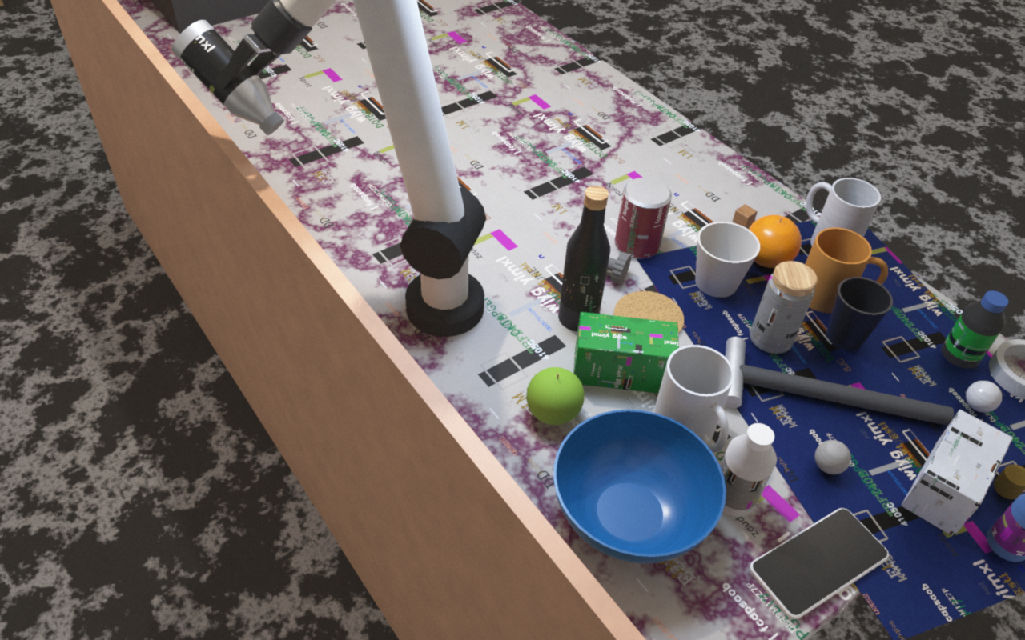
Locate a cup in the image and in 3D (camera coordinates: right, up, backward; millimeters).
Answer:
[854, 322], at (476, -3, -1186)

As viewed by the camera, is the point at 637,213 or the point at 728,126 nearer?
the point at 637,213

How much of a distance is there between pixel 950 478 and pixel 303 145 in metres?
1.144

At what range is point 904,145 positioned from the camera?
2715 mm

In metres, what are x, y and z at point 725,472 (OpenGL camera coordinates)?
(0.251, -0.180, -1.003)

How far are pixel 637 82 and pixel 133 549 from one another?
83.58 inches

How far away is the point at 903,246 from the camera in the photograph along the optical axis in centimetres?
236.8

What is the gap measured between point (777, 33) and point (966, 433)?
98.43 inches

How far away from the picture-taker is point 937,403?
1175 mm

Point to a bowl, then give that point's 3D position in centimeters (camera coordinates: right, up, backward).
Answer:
(638,486), at (15.7, -20.6, -105.8)

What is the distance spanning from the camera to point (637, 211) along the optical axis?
4.212 ft

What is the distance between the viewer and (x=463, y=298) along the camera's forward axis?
1.212m

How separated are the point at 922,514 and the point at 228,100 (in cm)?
99.8

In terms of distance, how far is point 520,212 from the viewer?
142.1 cm

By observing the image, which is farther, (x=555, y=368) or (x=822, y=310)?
(x=822, y=310)

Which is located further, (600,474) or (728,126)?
(728,126)

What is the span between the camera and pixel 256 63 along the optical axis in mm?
1099

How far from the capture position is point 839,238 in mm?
1280

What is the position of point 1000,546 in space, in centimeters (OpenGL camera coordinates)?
(57.8, -26.9, -100.9)
